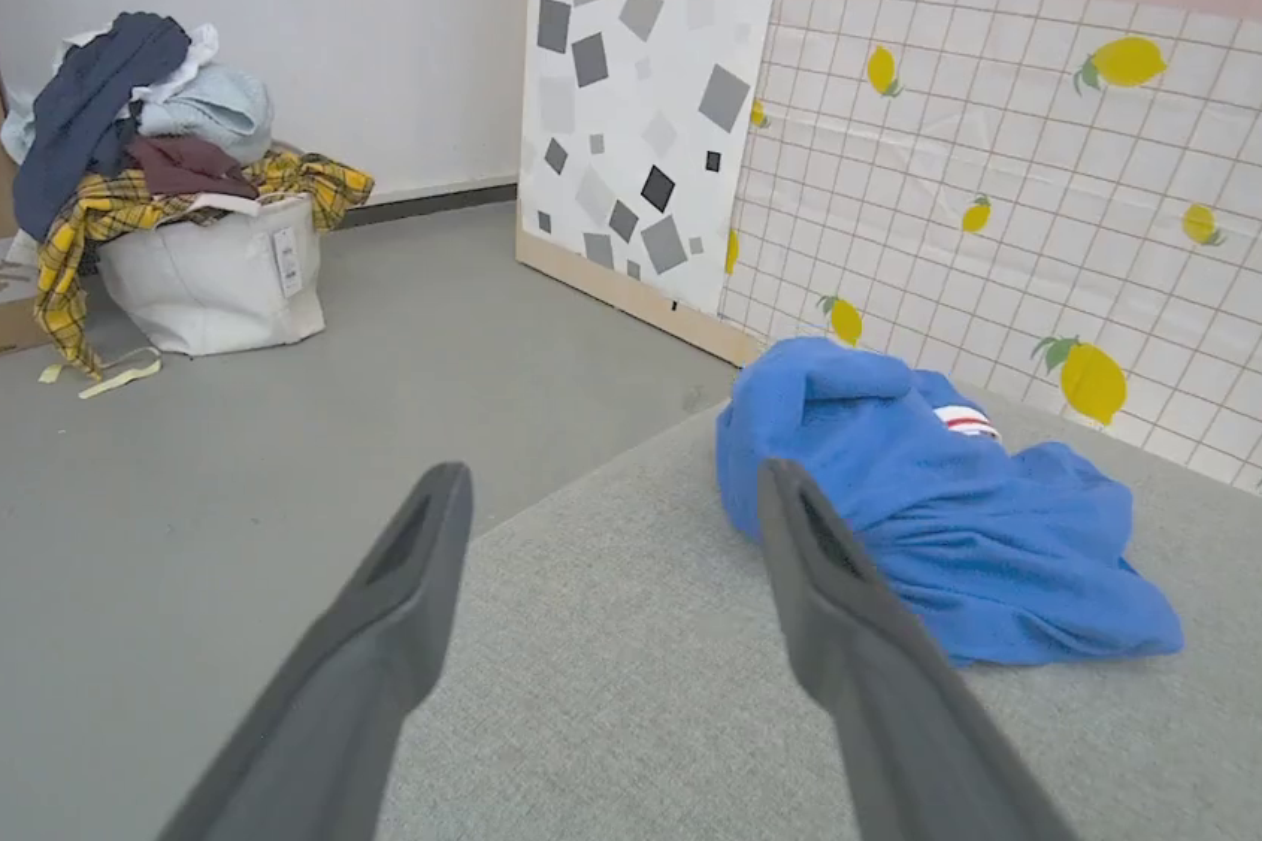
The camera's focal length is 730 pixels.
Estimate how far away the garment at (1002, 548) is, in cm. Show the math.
Actual size ≈ 21.3 cm
Endpoints: (735, 386), (1172, 651)
Size in pixels = sqrt((1172 - 735)^2 + (651 - 386)^2) = 511 px
Depth = focal length * actual size / size in pixels = 730 * 21.3 / 511 = 30.4 cm
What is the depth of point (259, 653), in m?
0.78
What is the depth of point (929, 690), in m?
0.07
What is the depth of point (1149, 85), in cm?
77.9
